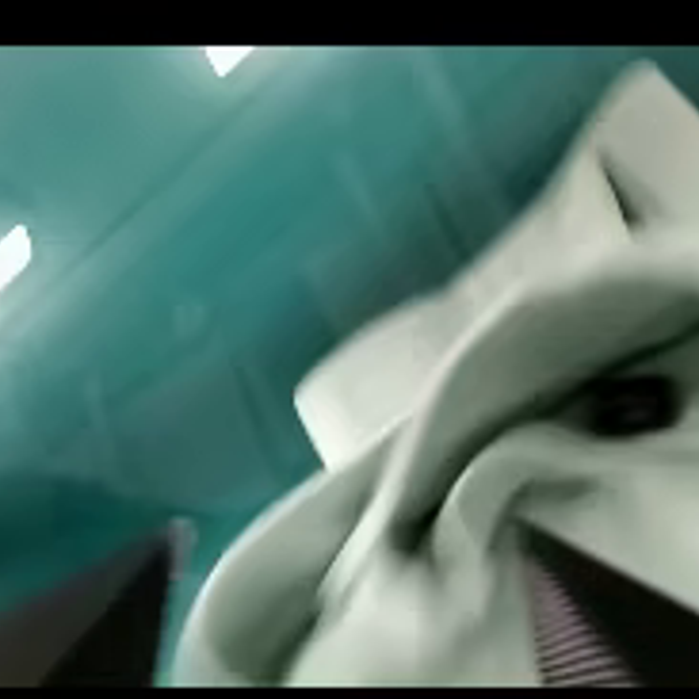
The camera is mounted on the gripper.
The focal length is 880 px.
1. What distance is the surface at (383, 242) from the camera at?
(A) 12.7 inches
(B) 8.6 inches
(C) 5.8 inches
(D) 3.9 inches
(A) 12.7 inches
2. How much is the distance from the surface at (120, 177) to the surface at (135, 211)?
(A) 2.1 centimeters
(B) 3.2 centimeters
(A) 2.1 centimeters
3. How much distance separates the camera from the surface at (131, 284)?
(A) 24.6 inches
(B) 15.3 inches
(B) 15.3 inches
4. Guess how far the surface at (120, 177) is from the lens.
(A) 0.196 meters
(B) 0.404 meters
(B) 0.404 meters
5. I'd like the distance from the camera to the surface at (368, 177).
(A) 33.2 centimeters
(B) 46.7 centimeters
(A) 33.2 centimeters
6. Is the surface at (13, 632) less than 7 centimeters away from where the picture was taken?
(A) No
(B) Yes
(A) No
